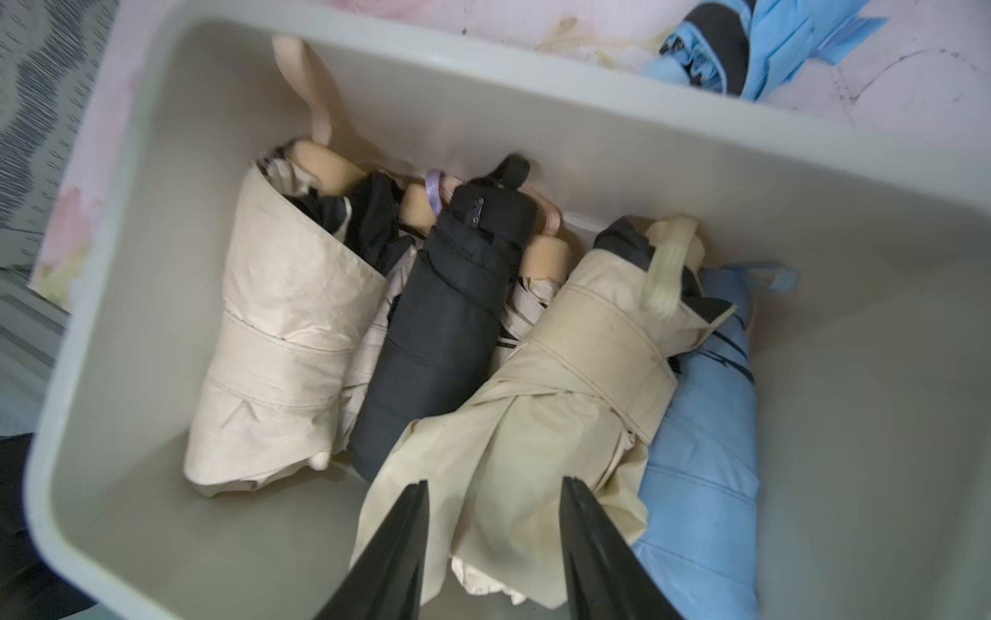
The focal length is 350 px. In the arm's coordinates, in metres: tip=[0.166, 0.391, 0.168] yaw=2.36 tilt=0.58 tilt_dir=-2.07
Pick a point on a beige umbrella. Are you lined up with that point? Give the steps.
Beige umbrella: pixel (536, 402)
Spot straight below the gripper: (504, 471)
Offset right in the image ≈ 0.010 m
Offset up in the image ≈ 0.020 m
Image right, in the arm's axes = (cos(yaw), sin(yaw)) = (cos(2.36), sin(2.36)) = (-0.710, 0.704)
Image up, in the arm's axes = (-sin(yaw), cos(yaw)) = (-0.704, -0.710)
Move = offset right * image right + offset up * image up = 0.010 * (-0.710, 0.704) + 0.020 * (-0.704, -0.710) = (-0.021, -0.007) m
New position = tip + move = (0.166, 0.391) + (-0.021, -0.007) = (0.145, 0.384) m
Length of the move = sqrt((-0.021)^2 + (-0.007)^2) = 0.022 m
Lined up (within 0.02 m)? 0.022 >= 0.02, so no
